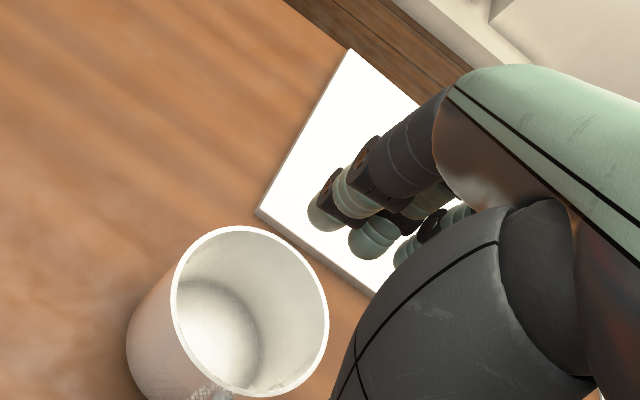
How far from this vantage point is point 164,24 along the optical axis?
1.619 feet

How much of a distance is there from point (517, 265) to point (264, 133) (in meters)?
0.42

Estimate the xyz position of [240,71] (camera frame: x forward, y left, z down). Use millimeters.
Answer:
(518, 70, -113)

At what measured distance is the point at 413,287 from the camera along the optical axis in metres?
0.10

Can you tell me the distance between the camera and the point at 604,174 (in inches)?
3.34

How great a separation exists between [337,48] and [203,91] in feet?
0.60

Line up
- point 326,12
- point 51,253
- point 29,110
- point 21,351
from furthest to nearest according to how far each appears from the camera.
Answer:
point 326,12 → point 29,110 → point 51,253 → point 21,351

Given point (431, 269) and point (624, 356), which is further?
point (431, 269)

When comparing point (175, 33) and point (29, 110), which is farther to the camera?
point (175, 33)

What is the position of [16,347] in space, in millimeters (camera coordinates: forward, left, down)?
(325, 168, 81)

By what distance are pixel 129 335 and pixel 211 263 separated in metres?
0.06

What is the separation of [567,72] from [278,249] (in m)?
1.65

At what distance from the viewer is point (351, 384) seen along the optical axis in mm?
107

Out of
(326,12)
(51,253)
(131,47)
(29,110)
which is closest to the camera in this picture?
(51,253)

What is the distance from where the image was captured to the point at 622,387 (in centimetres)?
7.4

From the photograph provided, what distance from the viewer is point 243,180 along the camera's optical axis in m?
0.47

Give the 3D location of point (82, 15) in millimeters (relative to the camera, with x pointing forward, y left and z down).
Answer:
(451, 182, -142)

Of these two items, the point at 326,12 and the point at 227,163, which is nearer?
the point at 227,163

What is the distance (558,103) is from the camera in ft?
0.35

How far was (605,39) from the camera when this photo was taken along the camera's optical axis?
1.65m

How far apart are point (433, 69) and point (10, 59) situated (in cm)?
130.2

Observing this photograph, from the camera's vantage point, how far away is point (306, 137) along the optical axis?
509mm

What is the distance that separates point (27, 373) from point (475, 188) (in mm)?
293
